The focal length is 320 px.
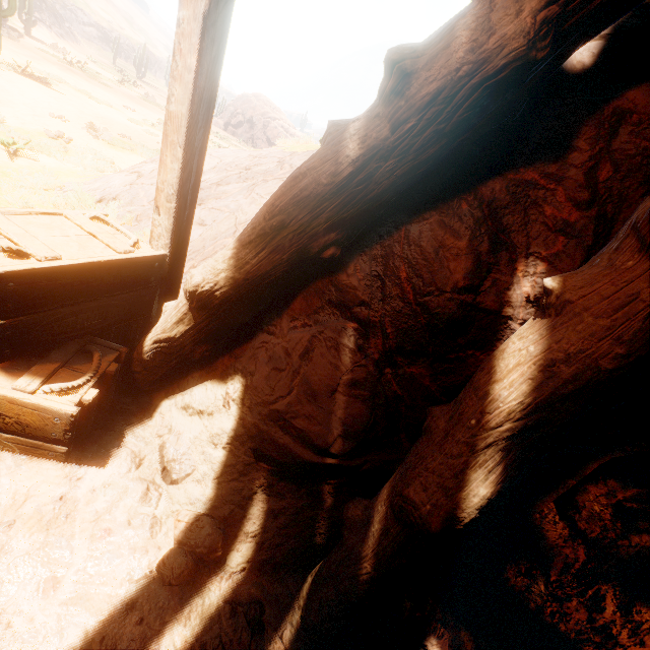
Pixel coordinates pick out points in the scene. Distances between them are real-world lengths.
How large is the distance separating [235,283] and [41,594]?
173cm

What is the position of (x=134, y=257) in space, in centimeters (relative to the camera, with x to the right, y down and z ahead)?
(-129, -46, 221)

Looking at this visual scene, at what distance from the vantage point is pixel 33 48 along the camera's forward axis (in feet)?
62.8

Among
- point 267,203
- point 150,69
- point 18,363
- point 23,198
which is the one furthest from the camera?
point 150,69

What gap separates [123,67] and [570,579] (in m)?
63.7

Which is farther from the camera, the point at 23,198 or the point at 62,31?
the point at 62,31

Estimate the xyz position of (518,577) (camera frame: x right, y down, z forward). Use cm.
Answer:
(109, 143, 184)

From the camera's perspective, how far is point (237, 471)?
80.3 inches

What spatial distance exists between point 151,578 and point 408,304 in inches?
78.8

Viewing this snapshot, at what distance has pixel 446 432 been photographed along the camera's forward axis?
1.38 m

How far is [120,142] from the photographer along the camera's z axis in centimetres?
1040

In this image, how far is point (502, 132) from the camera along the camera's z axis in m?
1.46

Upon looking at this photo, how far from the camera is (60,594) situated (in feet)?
5.15

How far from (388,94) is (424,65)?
0.48 ft

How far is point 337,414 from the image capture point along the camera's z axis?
6.25ft

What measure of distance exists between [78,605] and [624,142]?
122 inches

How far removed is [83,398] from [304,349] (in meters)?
1.34

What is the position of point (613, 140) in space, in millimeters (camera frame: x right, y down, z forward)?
(1103, -703, 1240)

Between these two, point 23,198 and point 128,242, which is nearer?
point 128,242

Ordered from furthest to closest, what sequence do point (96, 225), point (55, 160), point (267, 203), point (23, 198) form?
point (55, 160) → point (23, 198) → point (96, 225) → point (267, 203)

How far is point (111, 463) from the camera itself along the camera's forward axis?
2.08 metres

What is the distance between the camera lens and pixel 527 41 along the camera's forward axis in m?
1.02

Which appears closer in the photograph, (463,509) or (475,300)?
(463,509)
